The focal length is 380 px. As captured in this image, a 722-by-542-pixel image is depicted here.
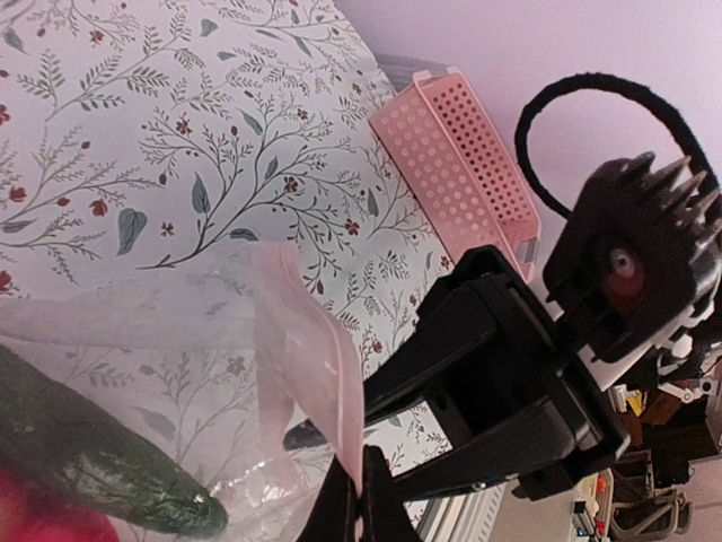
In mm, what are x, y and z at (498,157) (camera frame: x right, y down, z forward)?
(225, -173, 573)

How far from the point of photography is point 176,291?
0.228 m

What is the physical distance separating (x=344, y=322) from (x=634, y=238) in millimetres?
270

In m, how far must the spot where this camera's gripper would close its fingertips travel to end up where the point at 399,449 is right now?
0.265

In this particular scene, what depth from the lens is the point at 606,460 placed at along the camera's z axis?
10.8cm

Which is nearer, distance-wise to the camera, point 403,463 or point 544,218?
point 403,463

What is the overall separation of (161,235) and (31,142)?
11.2cm

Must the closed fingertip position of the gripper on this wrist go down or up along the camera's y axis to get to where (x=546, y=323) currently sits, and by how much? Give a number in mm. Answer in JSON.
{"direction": "up", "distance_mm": 30}

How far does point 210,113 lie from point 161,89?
4.6cm

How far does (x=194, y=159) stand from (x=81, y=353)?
16.1 cm

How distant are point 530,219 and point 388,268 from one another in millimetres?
333

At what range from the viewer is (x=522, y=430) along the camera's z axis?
4.17 inches

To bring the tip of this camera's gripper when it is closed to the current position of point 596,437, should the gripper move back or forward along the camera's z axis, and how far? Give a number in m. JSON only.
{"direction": "forward", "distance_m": 0.020}

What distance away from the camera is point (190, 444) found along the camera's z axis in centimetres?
19.2

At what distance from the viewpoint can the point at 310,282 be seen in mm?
313

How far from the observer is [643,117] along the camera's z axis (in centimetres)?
44.4

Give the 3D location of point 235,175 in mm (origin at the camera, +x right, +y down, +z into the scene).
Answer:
(-97, -71, 288)

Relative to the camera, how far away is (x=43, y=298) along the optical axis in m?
0.165

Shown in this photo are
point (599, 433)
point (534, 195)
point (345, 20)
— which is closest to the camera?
point (599, 433)

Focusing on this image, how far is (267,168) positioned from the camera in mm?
315

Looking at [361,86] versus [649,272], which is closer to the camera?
[649,272]

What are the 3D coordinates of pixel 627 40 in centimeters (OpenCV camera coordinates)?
(38.6, -32.2, 38.9)

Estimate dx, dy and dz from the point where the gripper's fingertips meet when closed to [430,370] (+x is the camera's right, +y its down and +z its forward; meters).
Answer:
(0.023, -0.018, 0.027)

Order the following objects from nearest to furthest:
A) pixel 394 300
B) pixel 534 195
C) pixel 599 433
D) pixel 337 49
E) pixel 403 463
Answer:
pixel 599 433, pixel 403 463, pixel 394 300, pixel 337 49, pixel 534 195

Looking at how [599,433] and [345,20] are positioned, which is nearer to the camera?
[599,433]

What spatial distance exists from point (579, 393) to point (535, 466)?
0.034 metres

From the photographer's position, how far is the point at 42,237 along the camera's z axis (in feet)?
0.565
